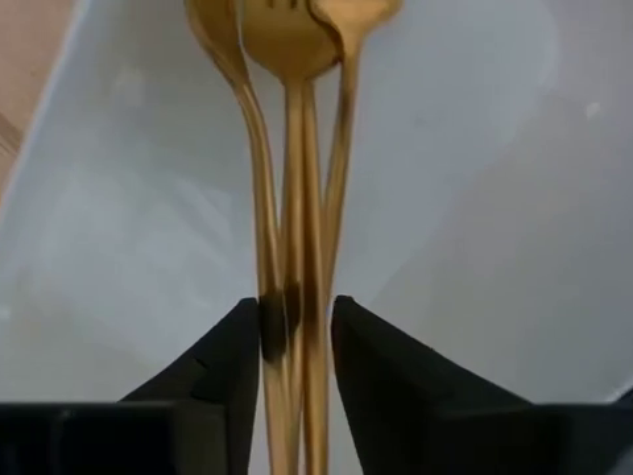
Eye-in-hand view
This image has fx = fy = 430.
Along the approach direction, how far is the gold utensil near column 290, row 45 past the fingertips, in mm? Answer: 20 mm.
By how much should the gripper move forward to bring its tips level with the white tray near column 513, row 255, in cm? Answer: 7.3 cm.
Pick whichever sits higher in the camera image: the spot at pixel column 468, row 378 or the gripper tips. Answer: The gripper tips.
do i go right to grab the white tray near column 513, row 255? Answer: Yes.
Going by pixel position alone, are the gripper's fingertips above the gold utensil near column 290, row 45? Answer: No.
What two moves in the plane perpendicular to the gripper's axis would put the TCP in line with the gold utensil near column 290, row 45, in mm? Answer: 3 mm to the left, then 63 mm up.
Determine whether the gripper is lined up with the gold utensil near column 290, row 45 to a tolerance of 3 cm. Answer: No.
